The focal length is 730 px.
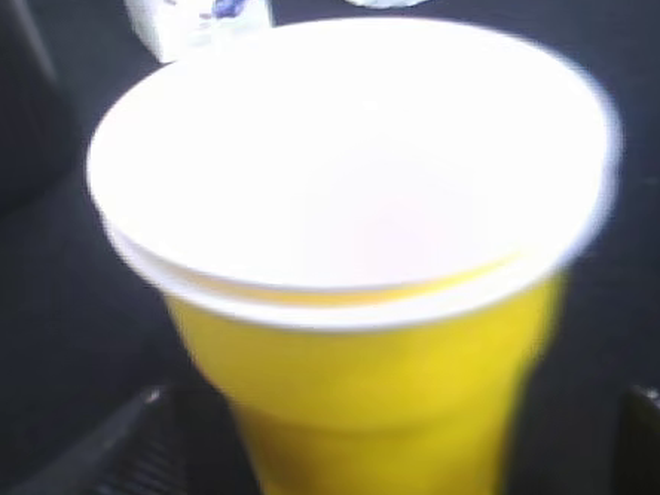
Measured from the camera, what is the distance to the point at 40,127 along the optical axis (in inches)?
9.55

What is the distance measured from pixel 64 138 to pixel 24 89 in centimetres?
2.3

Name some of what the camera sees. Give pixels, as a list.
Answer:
- cup [363,341]

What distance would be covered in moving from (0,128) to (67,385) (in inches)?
3.83

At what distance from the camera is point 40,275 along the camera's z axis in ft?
0.68

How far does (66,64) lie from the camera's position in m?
0.34

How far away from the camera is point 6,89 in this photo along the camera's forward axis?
229mm

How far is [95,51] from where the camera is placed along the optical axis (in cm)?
34.5

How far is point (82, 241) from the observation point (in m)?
0.22

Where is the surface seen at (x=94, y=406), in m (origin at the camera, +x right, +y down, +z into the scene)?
(-0.052, 0.035, 0.168)

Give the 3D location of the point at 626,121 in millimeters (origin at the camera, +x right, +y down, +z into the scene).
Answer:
(102, -44, 247)

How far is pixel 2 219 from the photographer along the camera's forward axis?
0.760 ft

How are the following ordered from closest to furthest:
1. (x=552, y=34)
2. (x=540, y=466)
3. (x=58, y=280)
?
(x=540, y=466)
(x=58, y=280)
(x=552, y=34)

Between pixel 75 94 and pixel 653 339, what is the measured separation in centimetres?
24.8

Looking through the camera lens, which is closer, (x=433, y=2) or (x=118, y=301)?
(x=118, y=301)

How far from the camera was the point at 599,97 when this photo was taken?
262 mm

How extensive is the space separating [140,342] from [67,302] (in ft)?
0.09

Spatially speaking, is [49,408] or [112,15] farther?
[112,15]
